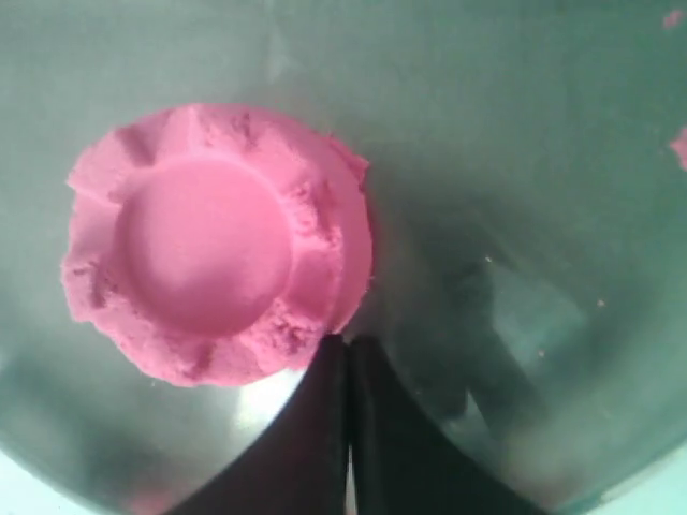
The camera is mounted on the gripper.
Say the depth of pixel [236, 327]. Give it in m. Pixel [236, 327] sits about 0.111 m away.
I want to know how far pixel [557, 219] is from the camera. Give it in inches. Pixel [557, 219] sits about 4.7 in away.
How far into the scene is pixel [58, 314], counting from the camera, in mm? Its depth is about 145 mm.
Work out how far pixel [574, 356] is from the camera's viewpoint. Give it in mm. Roughly 119 mm.
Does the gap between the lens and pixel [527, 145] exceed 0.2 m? No
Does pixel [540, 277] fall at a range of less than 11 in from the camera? Yes
